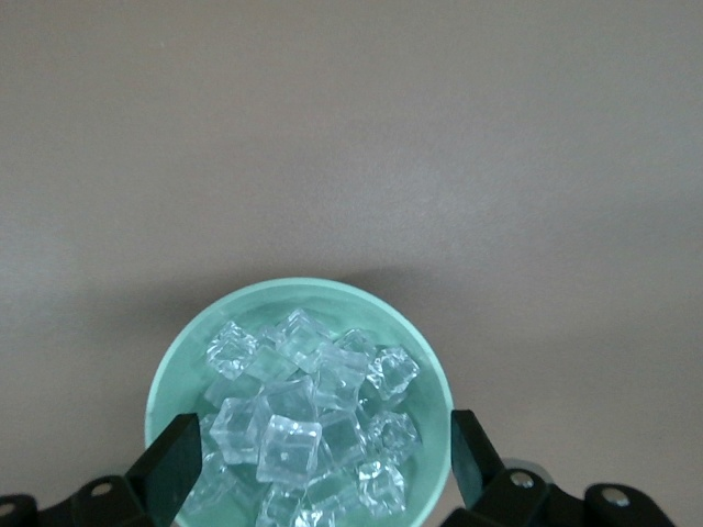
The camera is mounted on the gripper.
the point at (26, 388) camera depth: 23.3 centimeters
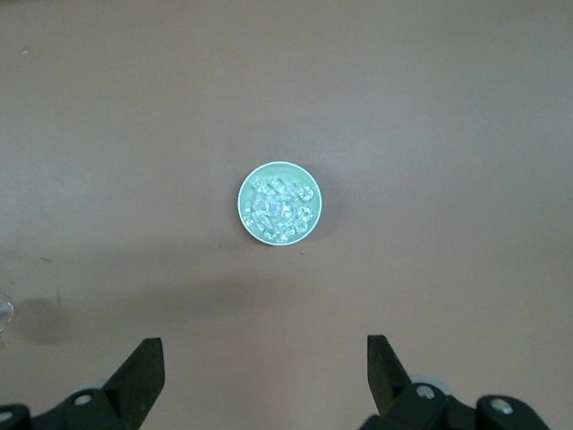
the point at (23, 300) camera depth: 60.8 centimeters
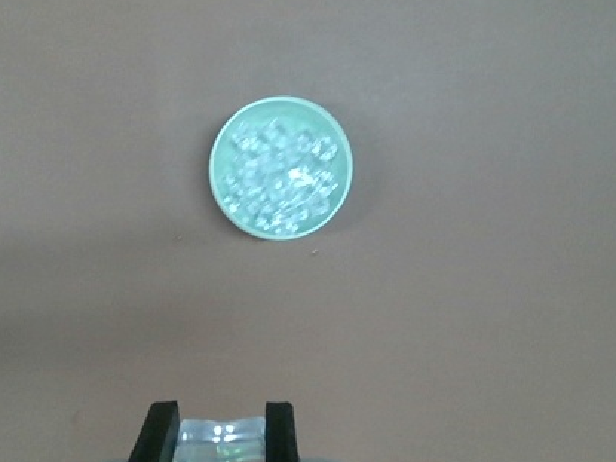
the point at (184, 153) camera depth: 58.0 centimeters
